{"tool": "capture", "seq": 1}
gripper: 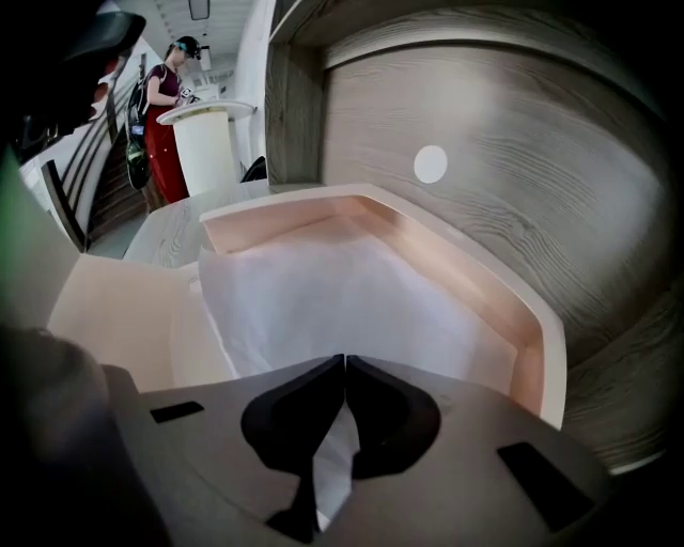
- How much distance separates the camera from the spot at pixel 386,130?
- About 0.196 meters.
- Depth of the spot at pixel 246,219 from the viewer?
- About 0.145 meters.
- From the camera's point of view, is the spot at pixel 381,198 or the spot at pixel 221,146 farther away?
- The spot at pixel 221,146.
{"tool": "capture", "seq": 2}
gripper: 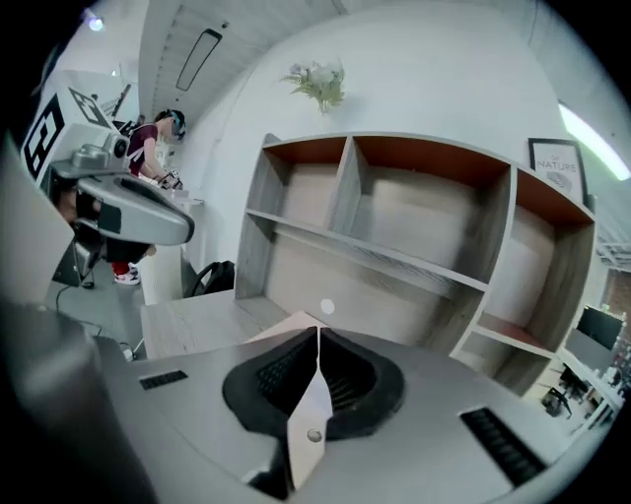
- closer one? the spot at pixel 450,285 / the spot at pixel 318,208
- The spot at pixel 450,285.
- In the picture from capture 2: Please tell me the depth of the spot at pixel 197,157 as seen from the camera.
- About 1.405 meters.
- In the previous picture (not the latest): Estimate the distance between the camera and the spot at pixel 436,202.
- About 0.187 meters.
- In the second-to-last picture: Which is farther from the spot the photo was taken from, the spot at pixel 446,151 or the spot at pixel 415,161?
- The spot at pixel 415,161.
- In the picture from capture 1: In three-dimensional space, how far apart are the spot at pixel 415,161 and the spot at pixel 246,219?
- About 0.225 meters.
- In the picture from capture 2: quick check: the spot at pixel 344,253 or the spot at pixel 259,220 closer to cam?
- The spot at pixel 344,253.
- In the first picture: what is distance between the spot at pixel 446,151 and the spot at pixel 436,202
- About 0.066 meters.
